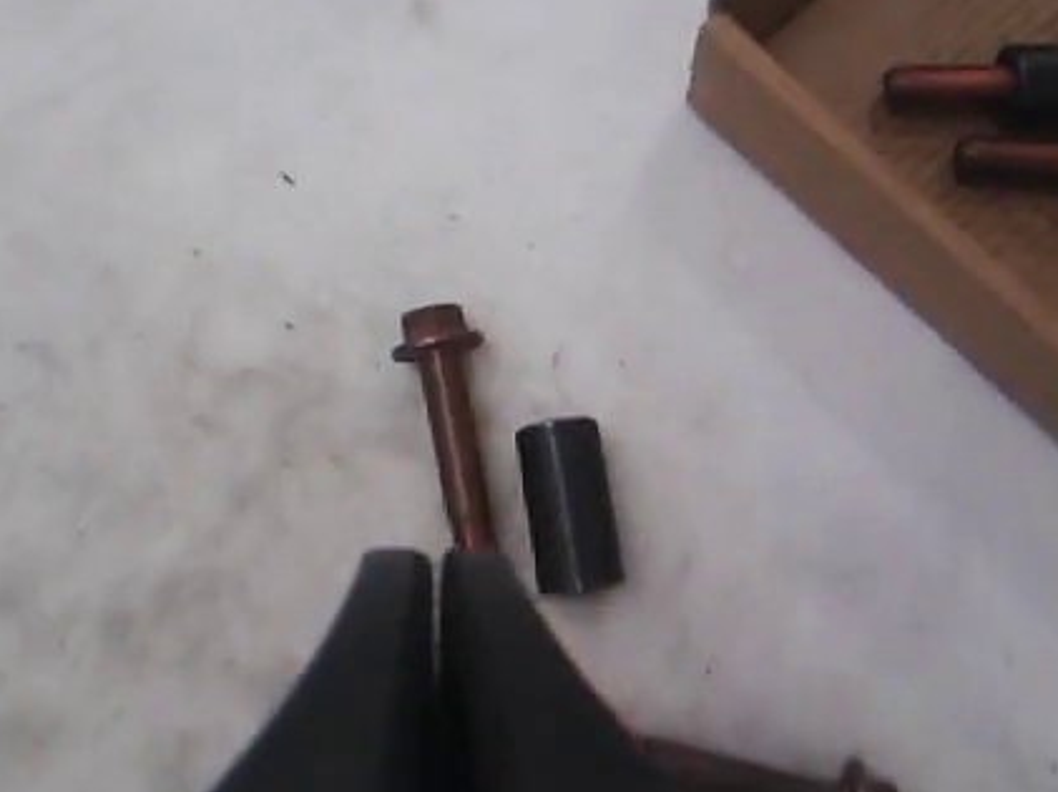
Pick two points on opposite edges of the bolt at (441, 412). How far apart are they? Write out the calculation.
Physical size ≈ 4.7 cm
Opposite edges: (434, 305), (450, 528)
Size in pixels = √((450 − 434)² + (528 − 305)²) = 224 px
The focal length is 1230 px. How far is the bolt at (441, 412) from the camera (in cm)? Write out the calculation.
Distance = focal length × physical size ÷ size in pixels = 1230 × 4.7 ÷ 224 = 25.8 cm
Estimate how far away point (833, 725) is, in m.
0.25
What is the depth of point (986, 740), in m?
0.24
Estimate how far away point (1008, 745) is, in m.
0.24
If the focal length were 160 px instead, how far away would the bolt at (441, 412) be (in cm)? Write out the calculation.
Distance = focal length × physical size ÷ size in pixels = 160 × 4.7 ÷ 224 = 3.4 cm
